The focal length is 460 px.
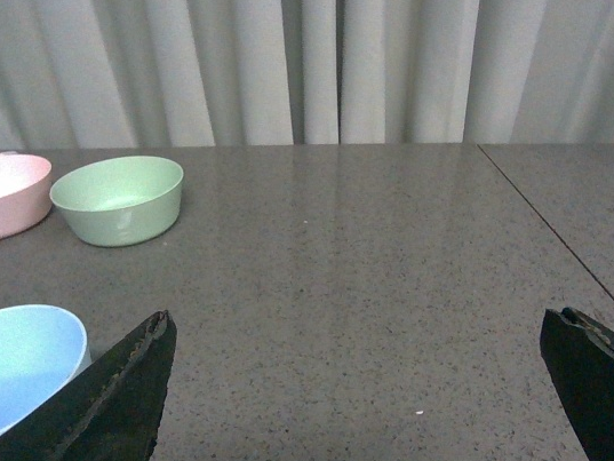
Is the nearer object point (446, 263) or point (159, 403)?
point (159, 403)

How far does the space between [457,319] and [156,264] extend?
24.6 cm

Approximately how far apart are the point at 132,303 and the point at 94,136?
38.2 cm

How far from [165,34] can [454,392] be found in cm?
51.5

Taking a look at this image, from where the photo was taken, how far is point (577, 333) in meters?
0.087

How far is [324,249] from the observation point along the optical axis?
40.5cm

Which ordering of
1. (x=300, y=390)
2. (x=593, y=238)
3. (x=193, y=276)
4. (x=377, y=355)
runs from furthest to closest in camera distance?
(x=593, y=238), (x=193, y=276), (x=377, y=355), (x=300, y=390)

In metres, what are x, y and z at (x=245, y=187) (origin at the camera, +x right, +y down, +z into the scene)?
(-0.070, -0.050, 0.519)

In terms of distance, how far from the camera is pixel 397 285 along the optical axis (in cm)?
36.2

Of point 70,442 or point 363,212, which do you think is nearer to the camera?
point 70,442

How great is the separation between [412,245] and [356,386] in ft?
0.558

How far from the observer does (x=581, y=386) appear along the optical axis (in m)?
0.087

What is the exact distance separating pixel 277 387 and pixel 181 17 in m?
0.467

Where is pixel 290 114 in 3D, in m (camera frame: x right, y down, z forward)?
(-0.022, -0.162, 0.636)

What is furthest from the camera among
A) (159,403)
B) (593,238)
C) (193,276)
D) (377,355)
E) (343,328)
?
(593,238)

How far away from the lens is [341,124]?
0.633m

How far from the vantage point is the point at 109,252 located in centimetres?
40.5

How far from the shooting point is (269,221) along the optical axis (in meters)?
0.451

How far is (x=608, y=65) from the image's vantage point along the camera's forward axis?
62.3 cm

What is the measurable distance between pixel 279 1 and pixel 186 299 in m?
0.386

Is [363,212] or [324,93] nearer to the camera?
[363,212]

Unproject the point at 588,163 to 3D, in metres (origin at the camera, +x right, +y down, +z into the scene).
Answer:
(0.359, -0.086, 0.571)

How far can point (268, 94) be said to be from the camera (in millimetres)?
600
